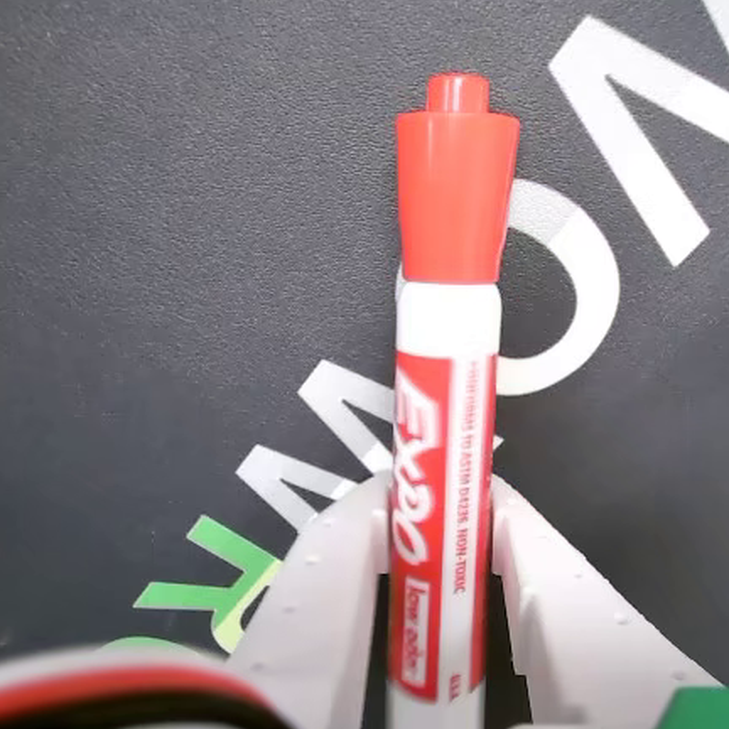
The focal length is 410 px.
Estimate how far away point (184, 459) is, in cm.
10.7
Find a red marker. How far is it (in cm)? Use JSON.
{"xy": [456, 147], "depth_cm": 7.0}
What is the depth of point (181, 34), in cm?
7.4
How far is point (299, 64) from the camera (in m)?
0.076
